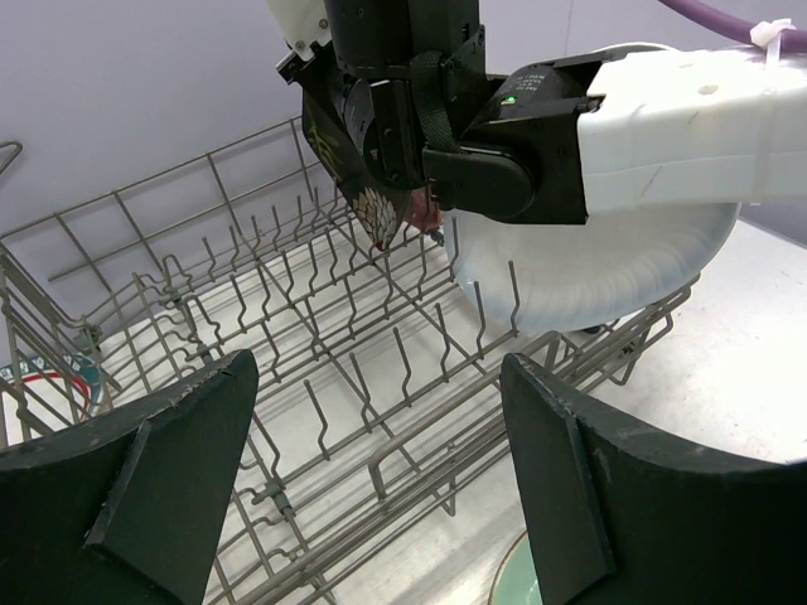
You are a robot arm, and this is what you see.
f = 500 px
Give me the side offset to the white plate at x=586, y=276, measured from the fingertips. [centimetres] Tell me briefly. Should be 16.7 cm right.
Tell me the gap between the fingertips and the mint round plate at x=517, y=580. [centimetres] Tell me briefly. Looks like 30.6 cm.
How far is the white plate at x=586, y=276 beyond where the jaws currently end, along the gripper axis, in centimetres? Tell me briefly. Estimated 20.3 cm.
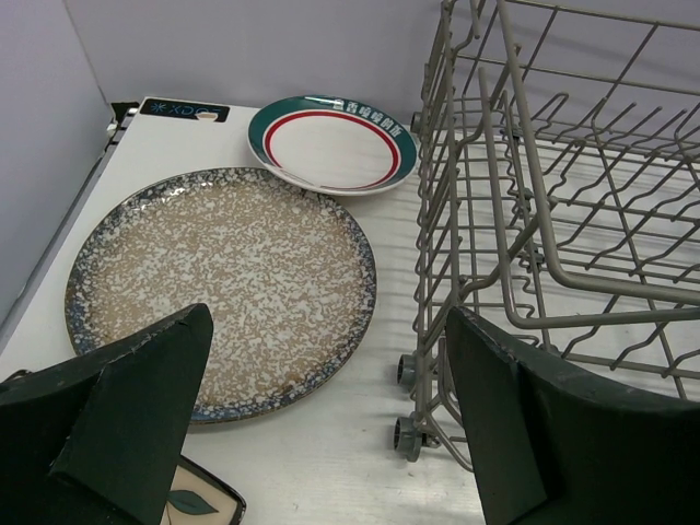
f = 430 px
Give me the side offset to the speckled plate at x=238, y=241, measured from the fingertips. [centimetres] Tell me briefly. Should be 9.8 cm left.
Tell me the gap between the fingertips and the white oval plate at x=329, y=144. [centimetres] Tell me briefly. Looks like 41.1 cm.
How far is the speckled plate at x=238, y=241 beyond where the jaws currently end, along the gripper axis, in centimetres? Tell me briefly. Estimated 20.9 cm.
